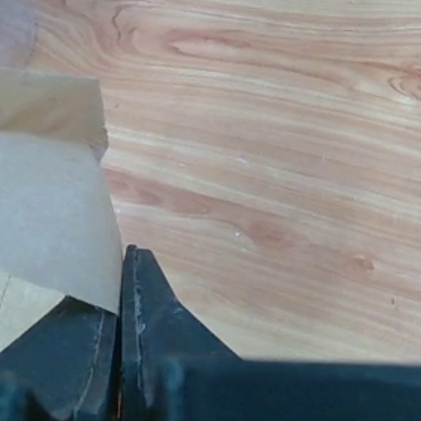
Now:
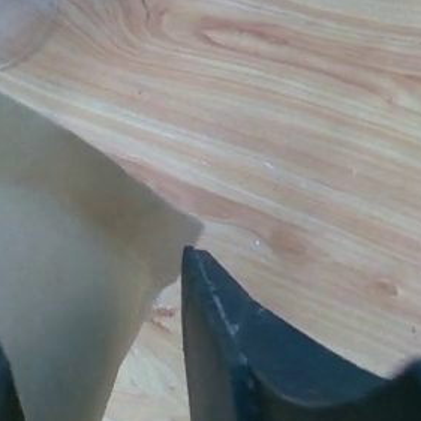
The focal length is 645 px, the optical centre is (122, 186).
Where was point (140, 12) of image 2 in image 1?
[111, 32]
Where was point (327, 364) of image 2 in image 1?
on the gripper
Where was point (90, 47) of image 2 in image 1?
[68, 69]
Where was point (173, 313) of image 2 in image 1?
hidden
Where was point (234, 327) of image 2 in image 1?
on the gripper
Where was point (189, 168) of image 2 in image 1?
[168, 171]
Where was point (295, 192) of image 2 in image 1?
[269, 182]
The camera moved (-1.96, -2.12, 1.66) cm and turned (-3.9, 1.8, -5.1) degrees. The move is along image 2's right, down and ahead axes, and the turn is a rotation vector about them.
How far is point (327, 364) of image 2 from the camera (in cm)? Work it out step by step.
Match in image 1: it moves with the camera, so can't triangulate
Depth by eye ≈ 8.1 cm
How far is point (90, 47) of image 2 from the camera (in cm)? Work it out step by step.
Match in image 1: (68, 69)
Lens distortion: small
Without the rotation = (68, 69) rotated by (3.9, -1.8, 5.1) degrees = (59, 17)
Disparity in x = 59 - 90 = -31 px
Pixels from centre = 59 - 122 = -63 px
Depth = (focal length · move right - pixels from centre · move ahead) / disparity = (645 · (-1.96) - (-63) · 1.66) / (-31) = (-1264.2 - (-104.58)) / (-31) = -1159.62 / (-31) = 37.4 cm
